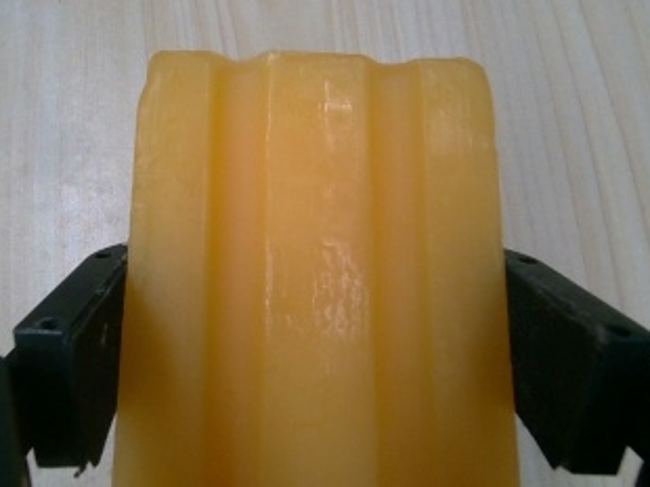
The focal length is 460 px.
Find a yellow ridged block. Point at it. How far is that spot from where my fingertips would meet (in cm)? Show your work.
Where the fingertips would meet: pixel (297, 261), depth ~ 11.2 cm
Yellow ridged block: pixel (315, 376), depth ~ 7.0 cm
Ahead = object depth - fingertip depth = 7.0 - 11.2 = -4.2 cm
Right of the fingertips ~ -0.1 cm
Down from the fingertips ~ 1.5 cm
Straight-line distance = sqrt(ahead**2 + right**2 + down**2) = sqrt((-4.2)**2 + (-0.1)**2 + 1.5**2) = 4.5 cm
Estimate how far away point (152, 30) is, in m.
0.19
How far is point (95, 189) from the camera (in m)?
0.18
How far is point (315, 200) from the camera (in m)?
0.07
